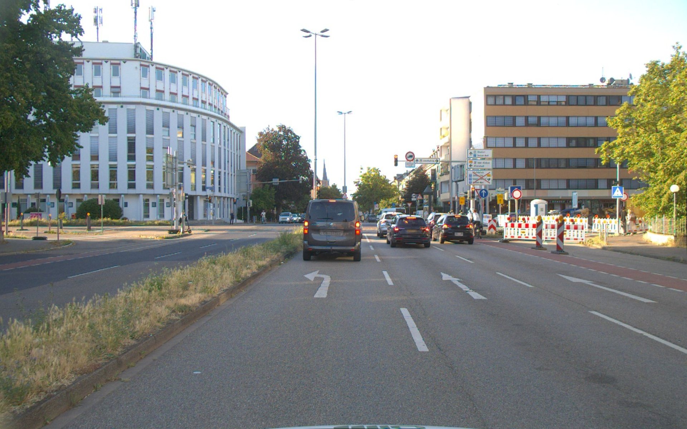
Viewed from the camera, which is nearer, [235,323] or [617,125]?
[235,323]

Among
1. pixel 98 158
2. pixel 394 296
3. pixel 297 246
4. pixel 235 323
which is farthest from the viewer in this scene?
pixel 98 158

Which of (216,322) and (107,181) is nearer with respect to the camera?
(216,322)

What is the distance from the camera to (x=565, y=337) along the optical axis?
723 cm

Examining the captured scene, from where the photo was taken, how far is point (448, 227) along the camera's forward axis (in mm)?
29693

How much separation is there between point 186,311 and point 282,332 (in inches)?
57.8

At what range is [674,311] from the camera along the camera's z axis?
928 centimetres

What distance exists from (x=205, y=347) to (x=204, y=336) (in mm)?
529

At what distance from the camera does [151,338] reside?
20.6 ft

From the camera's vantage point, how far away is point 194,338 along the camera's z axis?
273 inches

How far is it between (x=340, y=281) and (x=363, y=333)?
5535 millimetres

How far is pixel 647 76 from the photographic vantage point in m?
31.5

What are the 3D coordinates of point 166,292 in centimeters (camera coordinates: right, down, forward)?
(-287, 123, 909)

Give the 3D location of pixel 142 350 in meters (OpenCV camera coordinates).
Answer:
(-2.15, 1.38, 6.00)

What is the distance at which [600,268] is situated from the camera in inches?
654

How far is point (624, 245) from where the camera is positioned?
27.1 meters

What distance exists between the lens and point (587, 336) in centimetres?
724

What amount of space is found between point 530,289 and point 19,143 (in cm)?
2412

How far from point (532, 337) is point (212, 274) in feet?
20.7

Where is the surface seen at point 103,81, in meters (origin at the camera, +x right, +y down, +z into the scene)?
(-33.79, -17.02, 79.47)

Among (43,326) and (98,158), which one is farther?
(98,158)

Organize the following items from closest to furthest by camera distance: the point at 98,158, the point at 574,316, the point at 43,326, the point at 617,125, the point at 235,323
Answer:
the point at 43,326
the point at 235,323
the point at 574,316
the point at 617,125
the point at 98,158

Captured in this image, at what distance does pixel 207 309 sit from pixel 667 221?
28662mm
